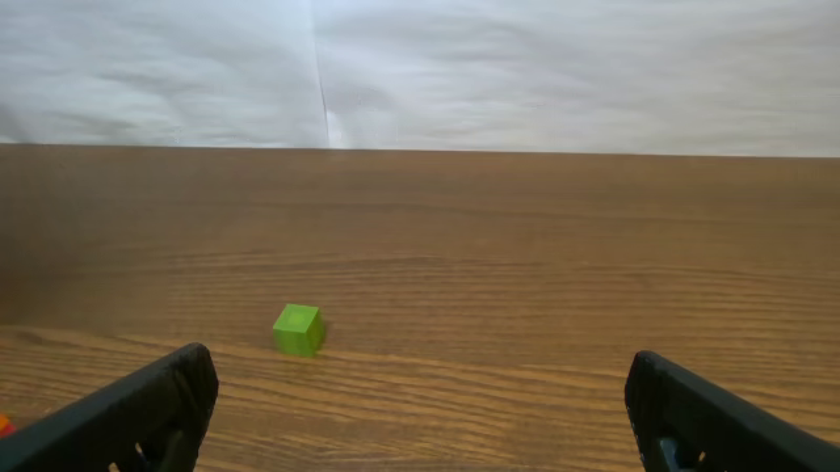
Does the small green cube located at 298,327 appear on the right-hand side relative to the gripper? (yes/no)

No

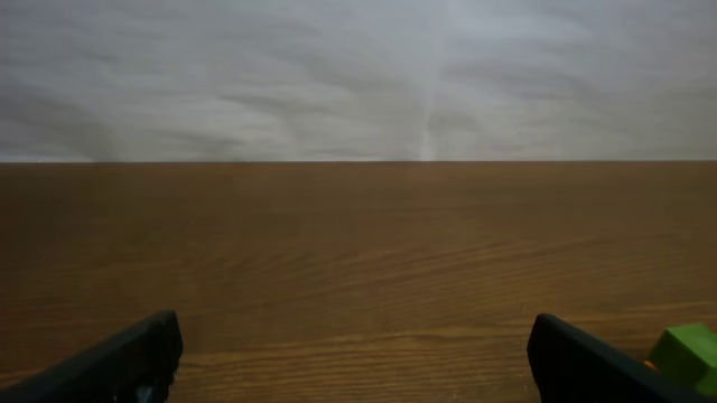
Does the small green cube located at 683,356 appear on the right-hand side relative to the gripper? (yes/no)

Yes

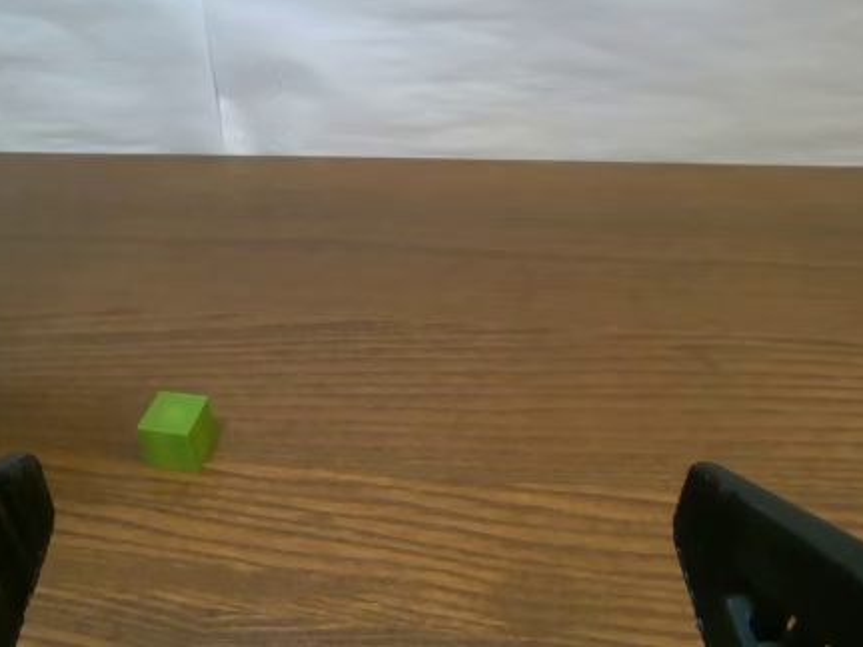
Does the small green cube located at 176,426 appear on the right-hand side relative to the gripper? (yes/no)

No

